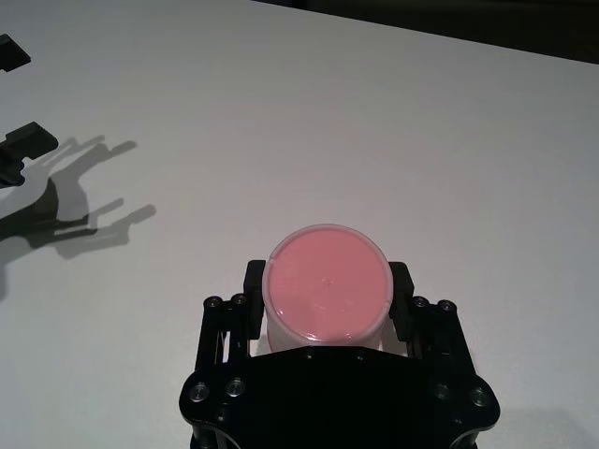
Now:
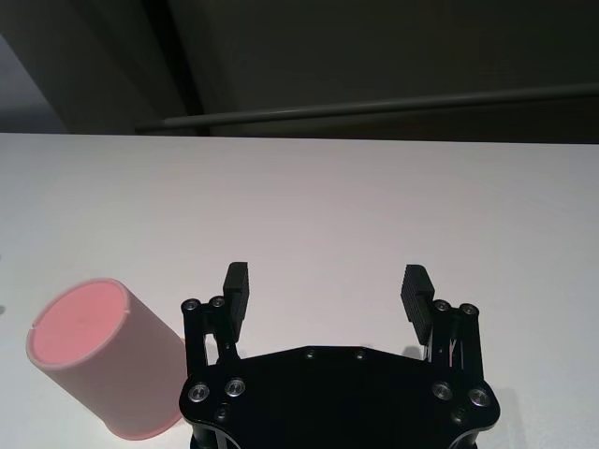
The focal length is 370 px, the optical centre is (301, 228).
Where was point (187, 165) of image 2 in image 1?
[340, 59]
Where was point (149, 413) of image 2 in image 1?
hidden
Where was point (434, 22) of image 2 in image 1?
out of view
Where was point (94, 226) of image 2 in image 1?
[236, 125]
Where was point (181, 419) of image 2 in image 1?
hidden
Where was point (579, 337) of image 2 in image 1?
out of view
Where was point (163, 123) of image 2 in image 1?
out of view
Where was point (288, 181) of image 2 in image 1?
[475, 108]
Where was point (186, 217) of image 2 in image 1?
[347, 134]
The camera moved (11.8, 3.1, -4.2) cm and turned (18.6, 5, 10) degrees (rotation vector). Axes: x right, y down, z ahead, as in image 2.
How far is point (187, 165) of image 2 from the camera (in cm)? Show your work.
In image 1: (340, 59)
Lens distortion: small
Without the rotation = (340, 59) rotated by (-18.6, -5, -10) degrees = (288, 188)
Parallax in x = 288 - 187 = 101 px
Pixels from centre = 288 - 301 = -13 px
Depth = (focal length * move right - pixels from centre * move ahead) / parallax = (370 * 11.8 - (-13) * (-4.2)) / 101 = (4366 - 54.6) / 101 = 4311.4 / 101 = 42.7 cm
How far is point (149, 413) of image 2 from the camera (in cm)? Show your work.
In image 1: hidden, so can't triangulate
Depth ≈ 20.8 cm
